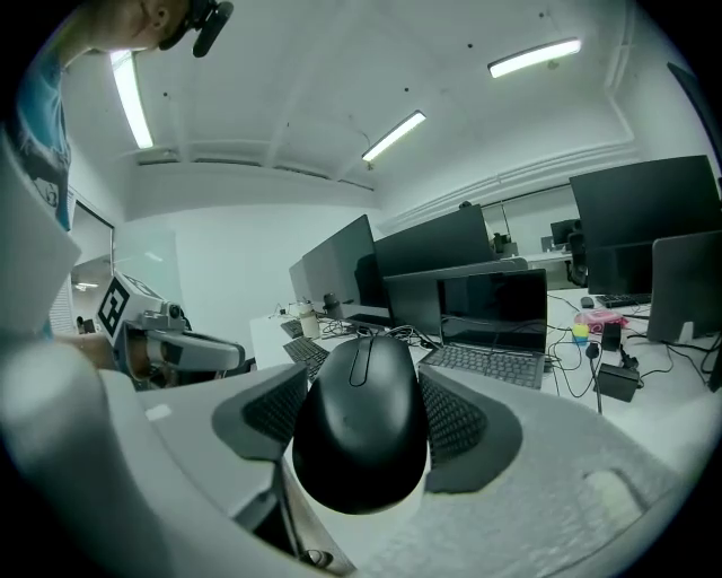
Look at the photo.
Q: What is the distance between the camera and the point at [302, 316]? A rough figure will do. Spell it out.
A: Three feet
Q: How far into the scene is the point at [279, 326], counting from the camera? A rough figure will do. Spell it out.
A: Four feet
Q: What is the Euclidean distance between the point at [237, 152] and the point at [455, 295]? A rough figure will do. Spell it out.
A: Twelve feet
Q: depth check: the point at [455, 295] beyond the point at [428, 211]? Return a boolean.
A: False
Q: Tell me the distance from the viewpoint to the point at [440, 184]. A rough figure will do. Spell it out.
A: Nine feet
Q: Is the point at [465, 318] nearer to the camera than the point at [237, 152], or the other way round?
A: The point at [465, 318]
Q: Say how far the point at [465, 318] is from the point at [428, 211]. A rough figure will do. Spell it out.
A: Ten feet
